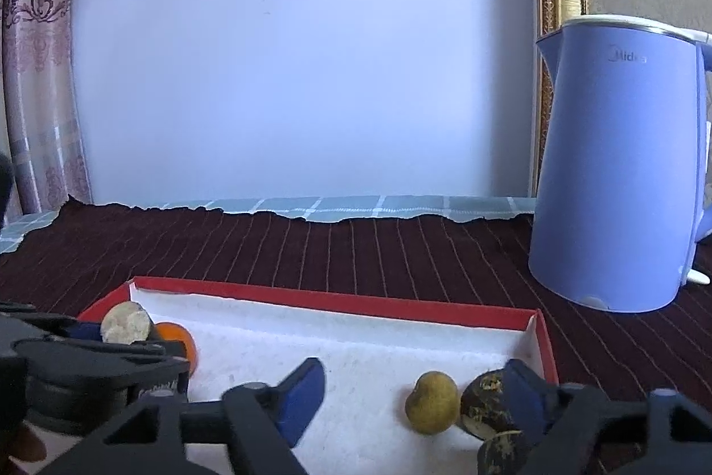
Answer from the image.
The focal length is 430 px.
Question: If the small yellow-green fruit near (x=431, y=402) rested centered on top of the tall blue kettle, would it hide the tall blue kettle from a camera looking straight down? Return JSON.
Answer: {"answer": "no"}

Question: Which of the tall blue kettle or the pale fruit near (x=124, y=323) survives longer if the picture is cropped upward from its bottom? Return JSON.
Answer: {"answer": "the tall blue kettle"}

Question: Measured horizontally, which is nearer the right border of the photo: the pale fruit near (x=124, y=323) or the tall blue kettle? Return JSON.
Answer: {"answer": "the tall blue kettle"}

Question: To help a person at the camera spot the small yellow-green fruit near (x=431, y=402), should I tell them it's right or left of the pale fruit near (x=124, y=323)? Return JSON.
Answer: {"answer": "right"}

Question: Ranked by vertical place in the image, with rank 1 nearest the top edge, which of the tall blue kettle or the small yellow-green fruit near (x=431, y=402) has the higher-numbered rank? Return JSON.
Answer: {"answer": "the small yellow-green fruit"}

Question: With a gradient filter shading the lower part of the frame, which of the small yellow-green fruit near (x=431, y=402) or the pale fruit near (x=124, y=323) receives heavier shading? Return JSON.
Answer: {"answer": "the small yellow-green fruit"}

